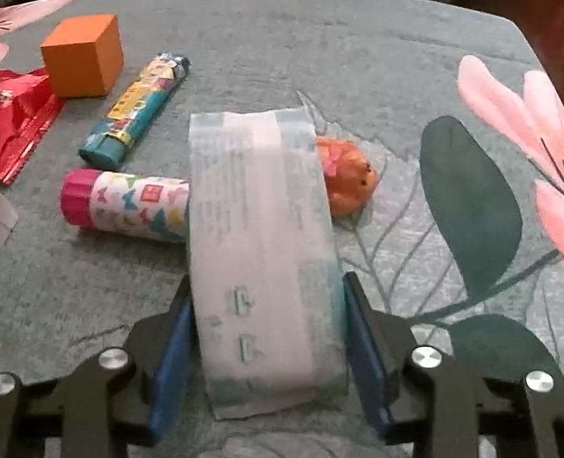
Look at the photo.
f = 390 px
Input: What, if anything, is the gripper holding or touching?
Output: The gripper appears to be holding a pale, whitish rectangular packet between its two fingers.
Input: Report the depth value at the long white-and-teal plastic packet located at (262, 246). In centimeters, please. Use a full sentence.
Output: Measured from the camera, the long white-and-teal plastic packet located at (262, 246) is 10.6 centimeters away.
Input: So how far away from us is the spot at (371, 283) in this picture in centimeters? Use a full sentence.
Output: Measured from the camera, the spot at (371, 283) is 13.6 centimeters away.
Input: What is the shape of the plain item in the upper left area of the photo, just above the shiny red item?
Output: It is shaped like a cube.
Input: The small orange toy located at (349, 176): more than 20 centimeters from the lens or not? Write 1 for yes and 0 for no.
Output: 0
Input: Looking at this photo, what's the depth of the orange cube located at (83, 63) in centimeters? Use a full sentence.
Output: The orange cube located at (83, 63) appears at a camera distance of 17.2 centimeters.
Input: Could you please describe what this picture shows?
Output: The picture shows a dark two-fingered gripper with a pale packet between its fingers, above a grey floral surface on which lie an orange cube, two colourful tubes, a small orange figure and a shiny red wrapper.
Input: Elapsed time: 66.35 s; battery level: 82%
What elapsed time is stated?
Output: 66.35 s
